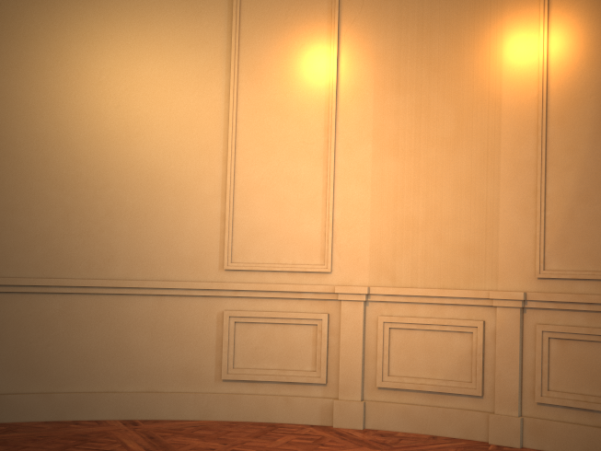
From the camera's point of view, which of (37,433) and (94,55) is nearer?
(37,433)

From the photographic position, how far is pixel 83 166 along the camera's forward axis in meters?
5.38

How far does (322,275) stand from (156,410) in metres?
1.36

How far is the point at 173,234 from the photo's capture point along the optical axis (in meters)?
5.41

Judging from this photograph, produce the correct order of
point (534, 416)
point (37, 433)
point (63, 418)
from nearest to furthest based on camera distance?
point (534, 416) → point (37, 433) → point (63, 418)

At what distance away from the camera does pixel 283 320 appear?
5.28 m

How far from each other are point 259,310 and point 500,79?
2.11 meters

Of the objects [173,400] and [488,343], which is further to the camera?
[173,400]

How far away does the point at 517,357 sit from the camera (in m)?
4.59

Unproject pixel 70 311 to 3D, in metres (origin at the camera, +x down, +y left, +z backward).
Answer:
(0.55, 1.45, -5.32)

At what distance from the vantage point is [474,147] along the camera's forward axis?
4.89 metres

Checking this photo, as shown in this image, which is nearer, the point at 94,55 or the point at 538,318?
the point at 538,318

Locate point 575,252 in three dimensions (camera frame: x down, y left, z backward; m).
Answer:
(0.15, -1.54, -4.45)

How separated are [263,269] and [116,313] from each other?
980mm

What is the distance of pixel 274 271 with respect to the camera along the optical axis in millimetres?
5333

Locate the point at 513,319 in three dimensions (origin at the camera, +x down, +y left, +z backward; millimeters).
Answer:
(545, -1226, -4621)

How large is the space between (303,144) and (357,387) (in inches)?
62.9

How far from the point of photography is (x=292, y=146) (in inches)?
211

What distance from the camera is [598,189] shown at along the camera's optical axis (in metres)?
4.37

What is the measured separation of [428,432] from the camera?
16.0ft

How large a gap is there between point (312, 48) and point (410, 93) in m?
0.74

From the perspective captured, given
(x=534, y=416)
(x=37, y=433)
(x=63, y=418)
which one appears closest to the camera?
(x=534, y=416)

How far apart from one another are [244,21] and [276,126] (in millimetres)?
735
